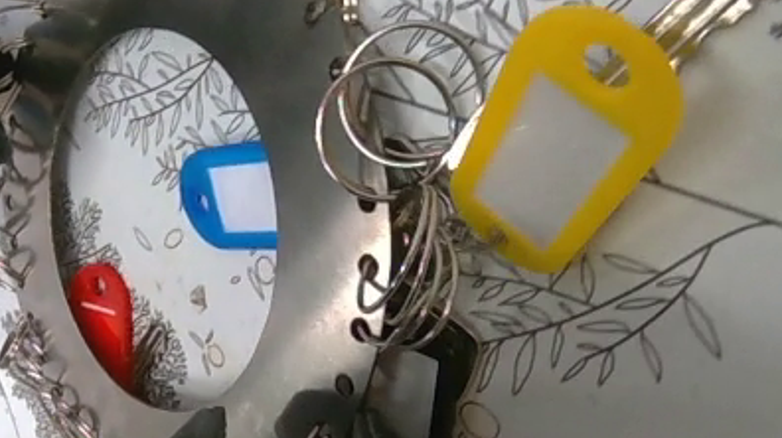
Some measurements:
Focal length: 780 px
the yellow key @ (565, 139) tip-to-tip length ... 1.5 inches
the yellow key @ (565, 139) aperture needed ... 0.9 inches
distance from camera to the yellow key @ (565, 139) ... 4.2 inches
